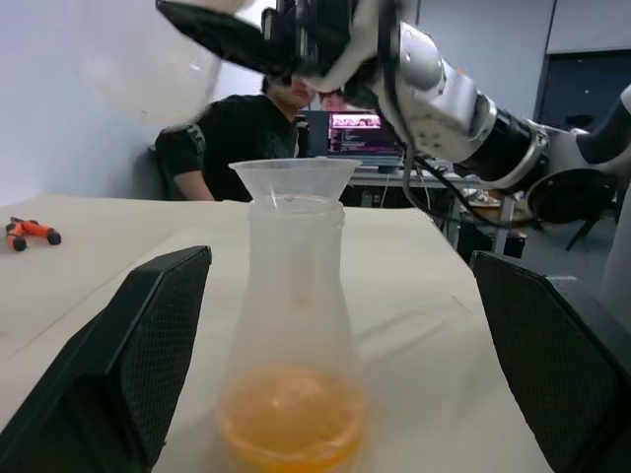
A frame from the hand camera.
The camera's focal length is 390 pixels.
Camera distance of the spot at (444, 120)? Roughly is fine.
0.29m.

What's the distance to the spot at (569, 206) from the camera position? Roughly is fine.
0.33m.

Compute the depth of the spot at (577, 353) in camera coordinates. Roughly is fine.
0.06m.

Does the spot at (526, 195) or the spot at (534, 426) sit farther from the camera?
The spot at (526, 195).

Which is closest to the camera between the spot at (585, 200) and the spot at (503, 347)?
The spot at (503, 347).

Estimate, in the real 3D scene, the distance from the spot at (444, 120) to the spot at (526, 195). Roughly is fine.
0.12m.

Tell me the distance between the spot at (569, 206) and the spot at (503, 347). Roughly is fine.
0.31m.

